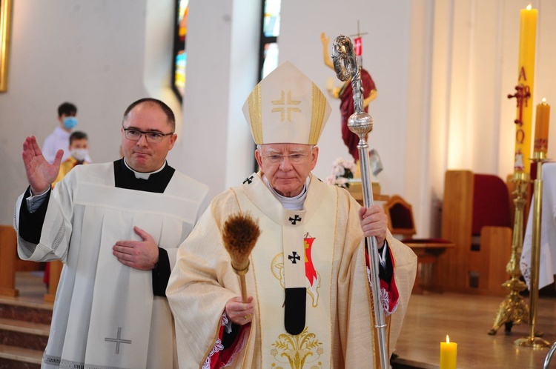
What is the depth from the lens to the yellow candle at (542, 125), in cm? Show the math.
Opposite edges: (543, 98), (540, 153)
Actual size across the line of sight ≈ 37.9 cm
Size in pixels = √((543 − 540)² + (153 − 98)²) = 55 px
Focal length ≈ 740 px
Distance from the camera = focal length × actual size / size in pixels = 740 × 37.9 / 55 = 509.9 cm
